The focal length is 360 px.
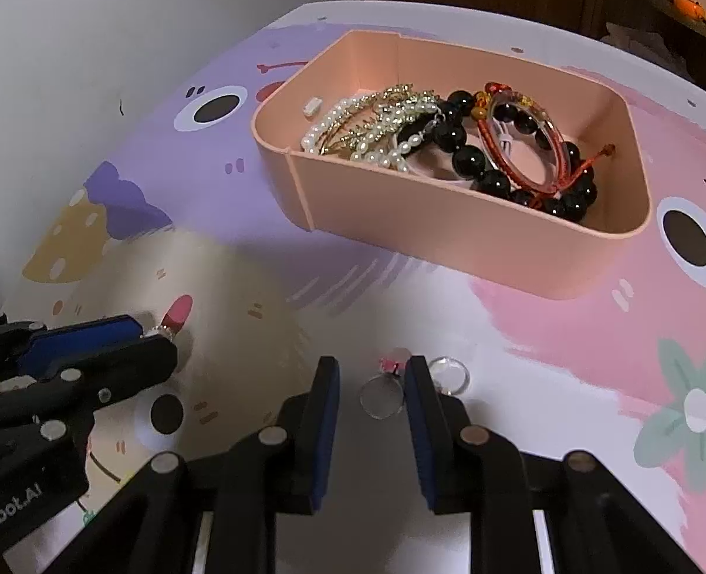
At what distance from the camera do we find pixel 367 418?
12.5 cm

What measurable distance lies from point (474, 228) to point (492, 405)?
6.6 centimetres

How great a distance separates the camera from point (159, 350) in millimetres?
120

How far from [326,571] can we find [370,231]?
0.138 meters

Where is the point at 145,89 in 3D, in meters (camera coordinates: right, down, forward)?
(-0.455, -0.418, 0.594)

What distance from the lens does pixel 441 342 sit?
0.136 meters

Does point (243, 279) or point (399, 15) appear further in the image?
point (399, 15)

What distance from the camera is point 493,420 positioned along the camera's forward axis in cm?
11.8

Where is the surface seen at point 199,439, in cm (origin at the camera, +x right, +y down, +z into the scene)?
(-6.3, 6.2, 12.7)

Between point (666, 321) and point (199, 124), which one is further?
point (199, 124)

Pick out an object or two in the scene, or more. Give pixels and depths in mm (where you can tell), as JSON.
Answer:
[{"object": "clear ring", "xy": [382, 397]}, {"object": "pink tray", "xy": [464, 221], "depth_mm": 123}]

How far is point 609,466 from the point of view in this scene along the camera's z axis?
99mm

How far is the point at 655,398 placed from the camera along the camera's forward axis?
4.21 inches

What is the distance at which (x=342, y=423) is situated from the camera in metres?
0.126

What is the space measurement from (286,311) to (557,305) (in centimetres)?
11.7

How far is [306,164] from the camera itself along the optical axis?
0.433ft

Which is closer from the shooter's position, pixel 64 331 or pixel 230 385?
pixel 64 331

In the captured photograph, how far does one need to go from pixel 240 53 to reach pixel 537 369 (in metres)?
0.393
